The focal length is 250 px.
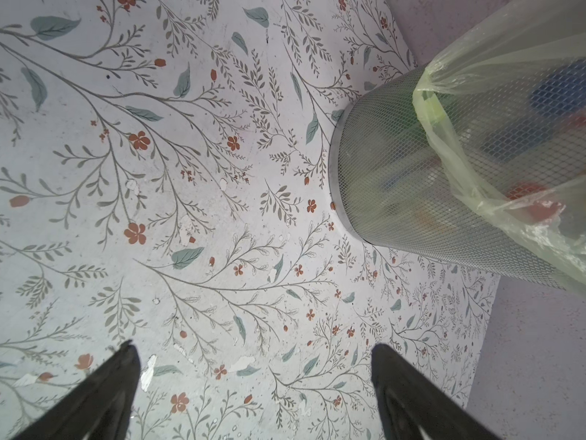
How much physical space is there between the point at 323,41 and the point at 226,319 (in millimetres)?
336

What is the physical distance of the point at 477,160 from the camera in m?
0.201

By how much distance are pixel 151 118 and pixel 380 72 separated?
335 mm

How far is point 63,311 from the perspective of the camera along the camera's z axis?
0.173m

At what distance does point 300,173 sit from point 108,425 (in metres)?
0.271

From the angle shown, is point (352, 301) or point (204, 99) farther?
point (352, 301)

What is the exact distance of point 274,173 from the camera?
283mm

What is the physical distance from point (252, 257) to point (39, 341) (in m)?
0.189

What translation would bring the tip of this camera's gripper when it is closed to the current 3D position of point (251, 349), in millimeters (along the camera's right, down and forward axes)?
(-37, 89, 183)

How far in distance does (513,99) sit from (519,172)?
4.8 centimetres

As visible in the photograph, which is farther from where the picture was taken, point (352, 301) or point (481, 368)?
point (481, 368)

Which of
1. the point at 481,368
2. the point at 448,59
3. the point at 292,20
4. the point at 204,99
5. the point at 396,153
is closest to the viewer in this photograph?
the point at 448,59

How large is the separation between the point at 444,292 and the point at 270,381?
0.418 m

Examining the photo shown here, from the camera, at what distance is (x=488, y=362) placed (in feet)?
2.421

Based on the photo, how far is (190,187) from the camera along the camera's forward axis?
0.227 m

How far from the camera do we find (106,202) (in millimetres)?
186

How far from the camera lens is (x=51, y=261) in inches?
6.56

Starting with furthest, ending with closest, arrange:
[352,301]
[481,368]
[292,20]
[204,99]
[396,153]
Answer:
1. [481,368]
2. [352,301]
3. [292,20]
4. [396,153]
5. [204,99]

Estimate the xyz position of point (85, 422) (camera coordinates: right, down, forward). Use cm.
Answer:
(-5.3, 4.8, 5.6)

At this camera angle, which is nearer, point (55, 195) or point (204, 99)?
point (55, 195)

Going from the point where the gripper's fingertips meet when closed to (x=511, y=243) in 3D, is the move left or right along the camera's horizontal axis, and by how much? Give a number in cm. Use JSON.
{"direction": "right", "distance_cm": 17.9}

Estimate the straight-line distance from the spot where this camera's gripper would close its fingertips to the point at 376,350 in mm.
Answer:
45

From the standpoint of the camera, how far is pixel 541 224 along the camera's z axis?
180mm

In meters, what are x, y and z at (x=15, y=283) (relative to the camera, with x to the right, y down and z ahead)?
(-0.203, 0.044, 0.155)

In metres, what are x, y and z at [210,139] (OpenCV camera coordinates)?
(-0.084, -0.075, 0.236)

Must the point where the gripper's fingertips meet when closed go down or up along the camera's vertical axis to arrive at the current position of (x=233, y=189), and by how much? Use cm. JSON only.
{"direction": "up", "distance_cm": 8.0}

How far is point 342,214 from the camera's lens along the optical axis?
1.115ft
